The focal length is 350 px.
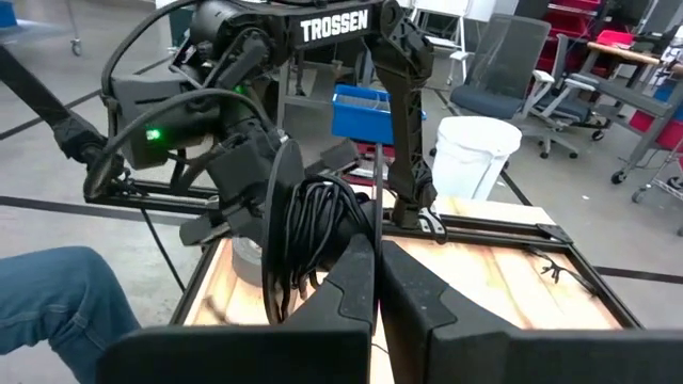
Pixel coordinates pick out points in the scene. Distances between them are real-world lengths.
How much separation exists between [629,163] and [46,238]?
4189mm

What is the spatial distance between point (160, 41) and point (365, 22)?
5.132 metres

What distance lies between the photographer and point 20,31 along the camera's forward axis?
3577mm

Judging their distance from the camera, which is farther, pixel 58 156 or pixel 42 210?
pixel 58 156

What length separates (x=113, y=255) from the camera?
1.564m

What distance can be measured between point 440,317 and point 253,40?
29.8 centimetres

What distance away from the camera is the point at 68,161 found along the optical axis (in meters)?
2.129

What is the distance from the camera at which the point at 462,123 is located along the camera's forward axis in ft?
6.256

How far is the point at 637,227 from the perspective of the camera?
2.444 m

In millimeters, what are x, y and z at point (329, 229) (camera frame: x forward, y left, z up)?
(122, 5, -13)

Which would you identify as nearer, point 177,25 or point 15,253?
point 15,253

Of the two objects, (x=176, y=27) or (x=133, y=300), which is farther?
(x=176, y=27)

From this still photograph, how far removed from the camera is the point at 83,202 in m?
1.832

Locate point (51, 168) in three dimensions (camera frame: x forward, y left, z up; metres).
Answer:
(2.050, 1.751, 0.154)

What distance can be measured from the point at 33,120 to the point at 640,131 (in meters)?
4.915

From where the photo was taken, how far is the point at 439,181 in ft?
6.465

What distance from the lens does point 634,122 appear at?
312.6 centimetres

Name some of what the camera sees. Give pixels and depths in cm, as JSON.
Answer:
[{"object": "dark coil", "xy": [311, 230], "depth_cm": 12.3}, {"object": "white bucket", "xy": [476, 158], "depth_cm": 177.8}]
